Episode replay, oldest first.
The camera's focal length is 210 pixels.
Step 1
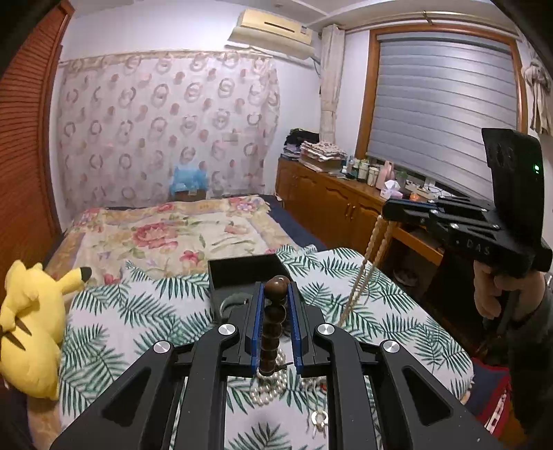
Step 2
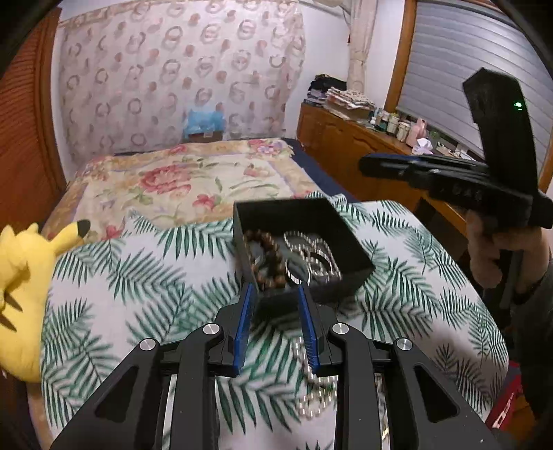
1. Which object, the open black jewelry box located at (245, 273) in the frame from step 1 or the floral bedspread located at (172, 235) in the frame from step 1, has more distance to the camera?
That would be the floral bedspread.
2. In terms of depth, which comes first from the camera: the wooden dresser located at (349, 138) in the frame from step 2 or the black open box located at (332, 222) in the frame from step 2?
The black open box sits closer.
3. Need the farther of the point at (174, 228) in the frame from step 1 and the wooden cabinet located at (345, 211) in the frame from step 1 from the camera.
The wooden cabinet located at (345, 211) in the frame from step 1 is more distant.
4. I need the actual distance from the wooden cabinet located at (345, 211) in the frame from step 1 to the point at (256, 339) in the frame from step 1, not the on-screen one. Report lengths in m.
approx 1.62 meters
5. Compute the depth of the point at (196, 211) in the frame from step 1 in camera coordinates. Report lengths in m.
1.31 meters, roughly.
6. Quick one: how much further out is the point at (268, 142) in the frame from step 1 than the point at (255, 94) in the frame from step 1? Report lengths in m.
Roughly 0.32 meters.
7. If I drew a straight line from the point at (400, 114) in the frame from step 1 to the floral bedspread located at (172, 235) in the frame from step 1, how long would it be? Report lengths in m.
Just about 1.98 meters.
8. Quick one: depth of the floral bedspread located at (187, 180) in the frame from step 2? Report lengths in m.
0.91 meters from the camera.
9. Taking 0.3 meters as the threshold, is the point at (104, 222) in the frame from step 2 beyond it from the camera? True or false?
true
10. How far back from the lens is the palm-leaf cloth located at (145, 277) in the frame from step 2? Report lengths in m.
0.22 meters or so.
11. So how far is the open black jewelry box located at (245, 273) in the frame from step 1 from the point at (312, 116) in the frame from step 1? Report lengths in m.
It's about 2.38 meters.
